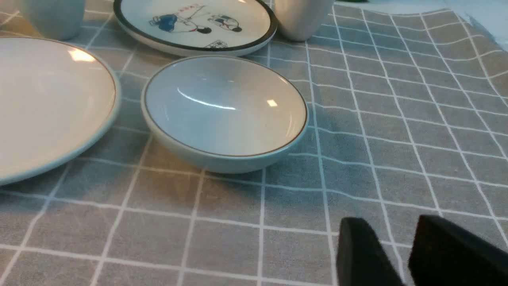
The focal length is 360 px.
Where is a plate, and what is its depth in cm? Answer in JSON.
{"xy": [185, 28], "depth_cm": 43.3}
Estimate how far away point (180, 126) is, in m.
0.303
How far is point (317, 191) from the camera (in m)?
0.291
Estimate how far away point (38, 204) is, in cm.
23.9
